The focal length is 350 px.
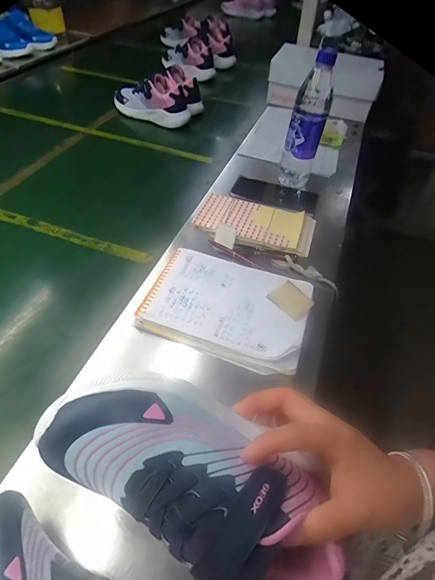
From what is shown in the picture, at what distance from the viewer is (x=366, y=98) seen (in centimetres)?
77.5

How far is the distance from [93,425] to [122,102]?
894mm

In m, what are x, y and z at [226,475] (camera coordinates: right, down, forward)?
(0.005, 0.117, 0.223)

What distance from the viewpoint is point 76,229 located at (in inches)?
37.13

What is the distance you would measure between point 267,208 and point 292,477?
461mm

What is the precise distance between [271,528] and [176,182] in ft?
2.277

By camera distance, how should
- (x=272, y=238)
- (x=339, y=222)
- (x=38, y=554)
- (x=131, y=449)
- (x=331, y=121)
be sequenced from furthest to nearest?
(x=331, y=121) > (x=339, y=222) > (x=272, y=238) > (x=38, y=554) > (x=131, y=449)

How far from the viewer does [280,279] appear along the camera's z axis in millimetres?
510

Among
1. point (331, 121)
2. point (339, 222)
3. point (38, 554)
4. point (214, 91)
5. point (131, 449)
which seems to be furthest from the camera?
point (214, 91)

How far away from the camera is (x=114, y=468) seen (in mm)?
221

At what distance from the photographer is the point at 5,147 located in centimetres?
90.2

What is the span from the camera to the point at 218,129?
907mm

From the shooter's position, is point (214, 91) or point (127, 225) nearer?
point (127, 225)

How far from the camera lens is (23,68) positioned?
3.352 ft

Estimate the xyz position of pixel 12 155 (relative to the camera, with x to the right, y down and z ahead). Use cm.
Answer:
(-52.5, -34.5, 90.9)

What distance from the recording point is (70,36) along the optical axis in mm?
1249

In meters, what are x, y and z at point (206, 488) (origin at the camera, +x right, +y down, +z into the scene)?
(-0.006, 0.122, 0.217)

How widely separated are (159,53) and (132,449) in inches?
52.28

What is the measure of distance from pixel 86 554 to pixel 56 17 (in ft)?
4.809

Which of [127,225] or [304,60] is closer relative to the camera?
[304,60]

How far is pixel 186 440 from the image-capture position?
232mm

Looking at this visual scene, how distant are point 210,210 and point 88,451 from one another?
1.539 feet

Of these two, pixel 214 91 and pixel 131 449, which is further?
pixel 214 91
